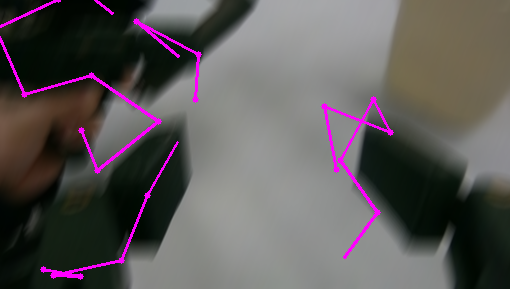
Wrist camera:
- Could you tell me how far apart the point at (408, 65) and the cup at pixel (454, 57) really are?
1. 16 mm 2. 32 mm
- 2.
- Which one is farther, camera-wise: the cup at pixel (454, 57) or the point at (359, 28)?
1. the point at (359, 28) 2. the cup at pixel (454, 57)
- 1.
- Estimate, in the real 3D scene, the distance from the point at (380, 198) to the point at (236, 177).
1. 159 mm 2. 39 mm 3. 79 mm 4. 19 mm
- 1.
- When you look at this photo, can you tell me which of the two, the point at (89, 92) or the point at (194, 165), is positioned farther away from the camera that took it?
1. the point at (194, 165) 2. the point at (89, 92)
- 1.
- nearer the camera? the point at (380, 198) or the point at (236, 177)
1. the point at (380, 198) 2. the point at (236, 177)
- 1.
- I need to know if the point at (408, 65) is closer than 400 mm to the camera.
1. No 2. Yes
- 2.
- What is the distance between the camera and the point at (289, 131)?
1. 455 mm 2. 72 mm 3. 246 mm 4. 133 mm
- 3.
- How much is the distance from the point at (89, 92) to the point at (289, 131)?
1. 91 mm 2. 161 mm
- 2.
